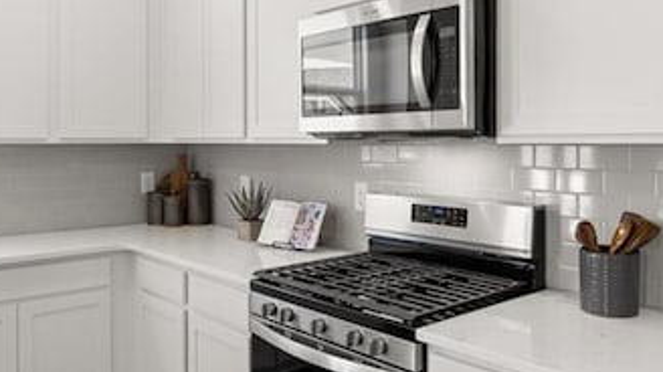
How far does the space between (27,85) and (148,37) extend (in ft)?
2.20

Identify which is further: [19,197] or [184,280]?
[19,197]

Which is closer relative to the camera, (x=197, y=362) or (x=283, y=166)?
(x=197, y=362)

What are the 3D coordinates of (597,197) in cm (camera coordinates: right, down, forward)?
(80, 3, 194)

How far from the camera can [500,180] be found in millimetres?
2205

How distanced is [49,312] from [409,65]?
76.4 inches

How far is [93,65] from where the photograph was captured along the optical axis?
331 cm

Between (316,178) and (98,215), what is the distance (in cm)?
141

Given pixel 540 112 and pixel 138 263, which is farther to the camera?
pixel 138 263

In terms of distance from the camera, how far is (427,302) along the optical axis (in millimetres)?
1843

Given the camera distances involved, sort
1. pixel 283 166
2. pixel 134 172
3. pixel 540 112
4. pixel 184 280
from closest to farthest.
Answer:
pixel 540 112
pixel 184 280
pixel 283 166
pixel 134 172

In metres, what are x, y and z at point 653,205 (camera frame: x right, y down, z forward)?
(0.92, 0.05, 1.81)

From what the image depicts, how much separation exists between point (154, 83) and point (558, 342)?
2.64 m

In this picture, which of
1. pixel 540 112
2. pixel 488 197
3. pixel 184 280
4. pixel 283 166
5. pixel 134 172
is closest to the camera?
pixel 540 112

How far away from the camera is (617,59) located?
157 cm

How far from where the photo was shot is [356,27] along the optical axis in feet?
7.09

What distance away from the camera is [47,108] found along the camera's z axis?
10.4 ft

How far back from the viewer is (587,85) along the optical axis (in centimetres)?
164

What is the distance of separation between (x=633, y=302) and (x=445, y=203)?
746 mm

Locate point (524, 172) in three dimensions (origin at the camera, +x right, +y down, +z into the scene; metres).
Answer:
(0.64, -0.05, 2.13)

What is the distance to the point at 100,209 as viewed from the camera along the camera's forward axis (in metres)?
3.70

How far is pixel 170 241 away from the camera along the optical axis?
3.13 m

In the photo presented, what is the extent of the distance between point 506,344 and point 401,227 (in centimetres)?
98
